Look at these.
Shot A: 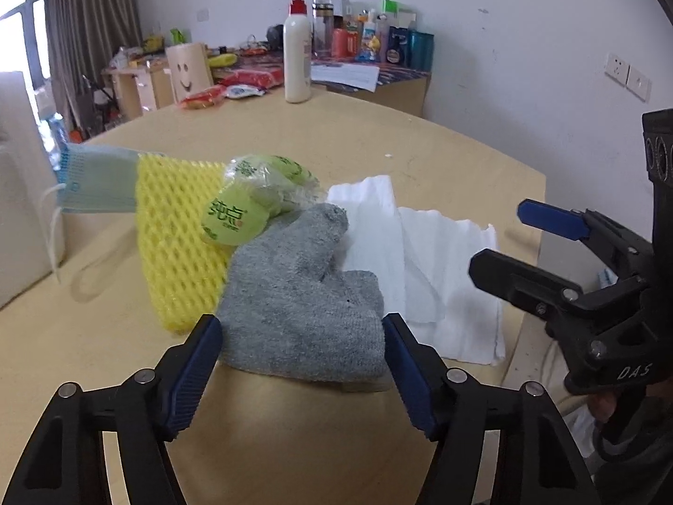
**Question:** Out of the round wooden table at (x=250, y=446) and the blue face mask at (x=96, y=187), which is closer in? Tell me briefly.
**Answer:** the round wooden table

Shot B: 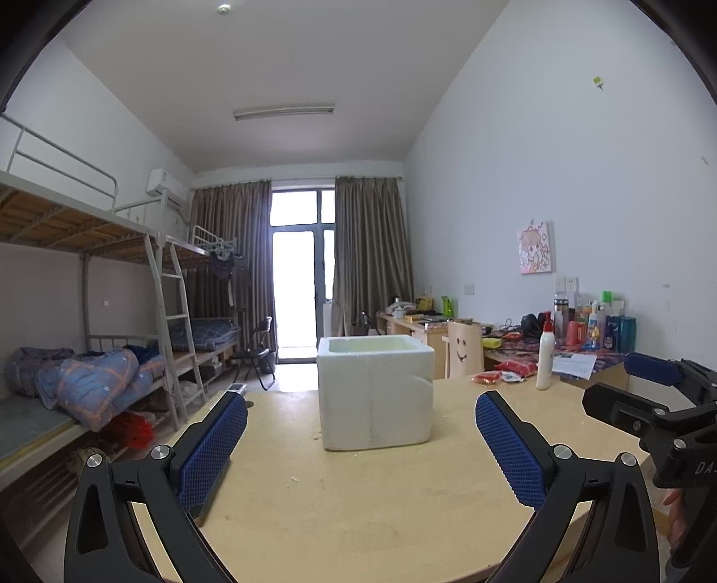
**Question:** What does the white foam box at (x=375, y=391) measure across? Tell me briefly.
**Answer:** About 17.6 cm, judging by the image.

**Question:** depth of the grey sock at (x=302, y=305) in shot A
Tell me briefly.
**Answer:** About 10.8 cm.

